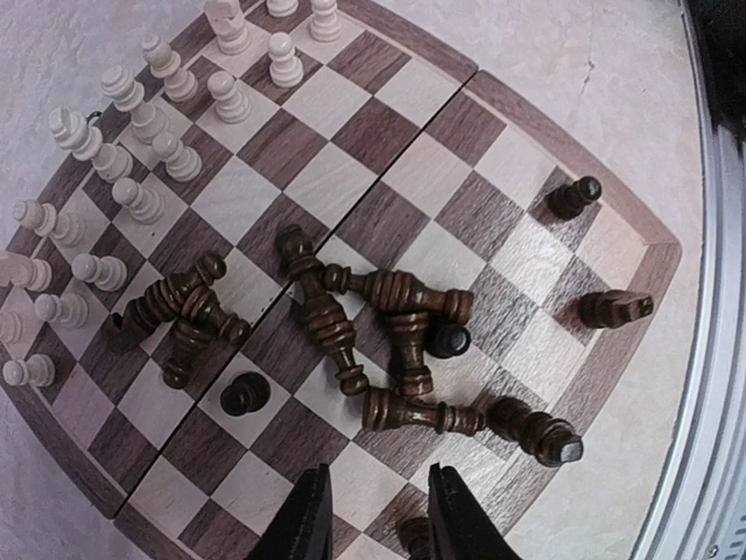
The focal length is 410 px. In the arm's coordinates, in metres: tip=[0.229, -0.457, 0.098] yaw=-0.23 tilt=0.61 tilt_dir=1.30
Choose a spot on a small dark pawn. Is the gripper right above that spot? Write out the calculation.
Small dark pawn: at (449, 338)
Going straight down, the gripper lands at: (375, 432)
Gap right in the picture ≈ 0.025 m
Gap up in the picture ≈ 0.037 m
Picture right, in the arm's axes = (cos(yaw), sin(yaw)) = (cos(-0.23), sin(-0.23)) = (0.974, -0.228)
Picture up, in the arm's axes = (-sin(yaw), cos(yaw)) = (0.228, 0.974)
Move = gap right × picture right + gap up × picture up = 0.025 × (0.974, -0.228) + 0.037 × (0.228, 0.974) = (0.033, 0.030) m
New position = tip + move = (0.229, -0.457) + (0.033, 0.030) = (0.262, -0.427) m
Distance to move = √(0.033² + 0.030²) = 0.045 m
Lined up (within 0.02 m)? 0.045 ≥ 0.02, so no
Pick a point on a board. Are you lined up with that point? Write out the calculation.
Board: at (415, 166)
Going straight down, the gripper lands at: (375, 432)
Gap right in the picture ≈ 0.020 m
Gap up in the picture ≈ 0.111 m
Picture right, in the arm's axes = (cos(yaw), sin(yaw)) = (cos(-0.23), sin(-0.23)) = (0.974, -0.228)
Picture up, in the arm's axes = (-sin(yaw), cos(yaw)) = (0.228, 0.974)
Move = gap right × picture right + gap up × picture up = 0.020 × (0.974, -0.228) + 0.111 × (0.228, 0.974) = (0.045, 0.104) m
New position = tip + move = (0.229, -0.457) + (0.045, 0.104) = (0.274, -0.353) m
Distance to move = √(0.045² + 0.104²) = 0.113 m
Lined up (within 0.02 m)? 0.113 ≥ 0.02, so no
